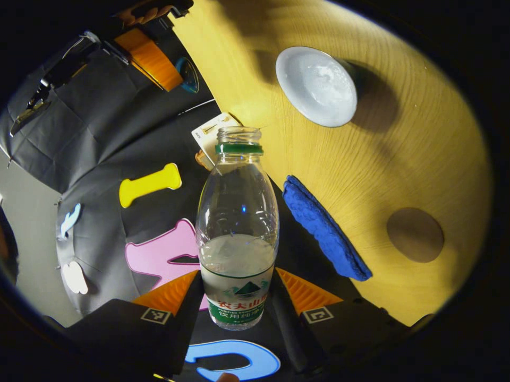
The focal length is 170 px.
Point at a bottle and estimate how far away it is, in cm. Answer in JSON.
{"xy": [238, 215], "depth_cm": 9.6}
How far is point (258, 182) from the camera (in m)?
0.101
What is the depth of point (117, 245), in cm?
51.5
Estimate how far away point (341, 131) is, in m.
0.129
